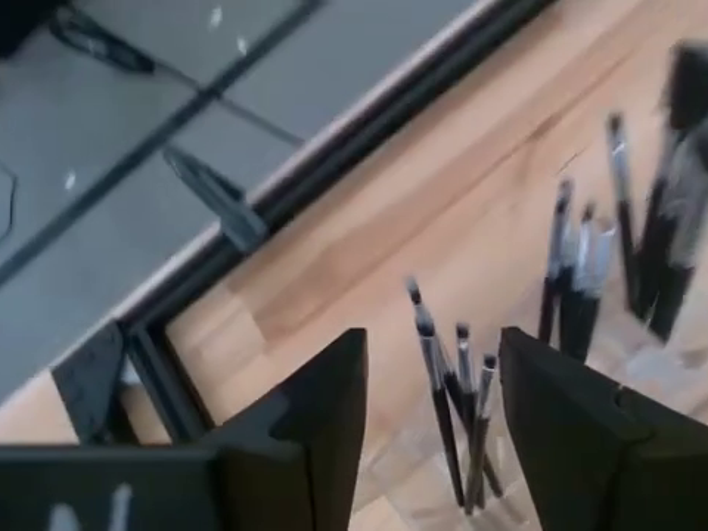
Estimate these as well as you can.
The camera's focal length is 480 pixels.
<question>How much further along its pointing direction must the tool tip go to reach the level of the thin dark-handled makeup brushes located at <574, 273>? Reply in plain English.</question>
<answer>The thin dark-handled makeup brushes located at <574, 273>: 8.3 cm.</answer>
<question>gripper has to go right for the thin dark-handled makeup brushes located at <574, 273>?</question>
<answer>Yes.</answer>
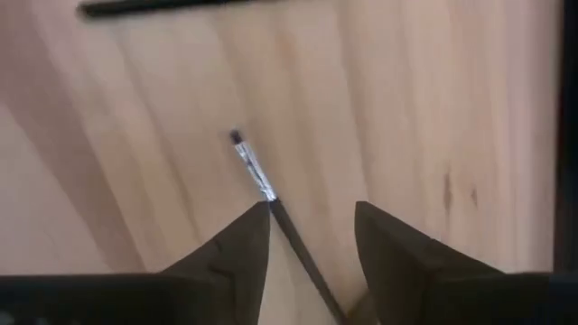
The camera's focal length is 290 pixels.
<question>How much further along its pointing direction must the tool tip go to reach the level of the thin brush located at <256, 172>? Reply in plain English.</question>
<answer>The thin brush located at <256, 172>: 3.0 cm.</answer>
<question>gripper has to go right for the thin brush located at <256, 172>?</question>
<answer>No.</answer>
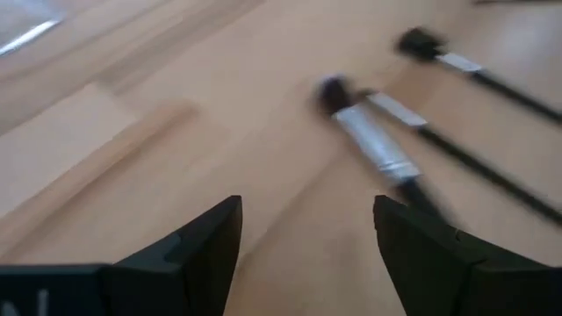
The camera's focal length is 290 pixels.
<question>How much further along its pointing direction must the tool tip go to reach the level of the thick silver-banded brush located at <373, 144>? Reply in plain English.</question>
<answer>The thick silver-banded brush located at <373, 144>: 4.9 cm.</answer>
<question>gripper has to go right for the thick silver-banded brush located at <373, 144>?</question>
<answer>Yes.</answer>
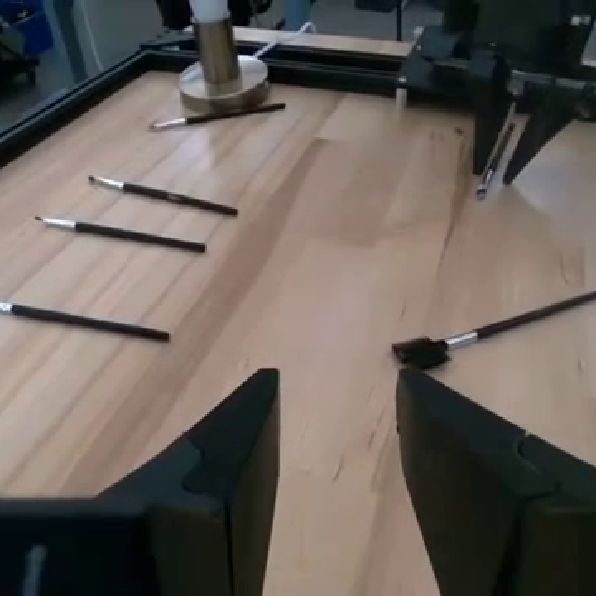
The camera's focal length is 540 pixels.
<question>How much further along its pointing direction must the tool tip go to reach the level of the mid-table brush located at <510, 323>? Reply in plain English.</question>
<answer>The mid-table brush located at <510, 323>: 19.8 cm.</answer>
<question>gripper has to go right for the mid-table brush located at <510, 323>?</question>
<answer>Yes.</answer>
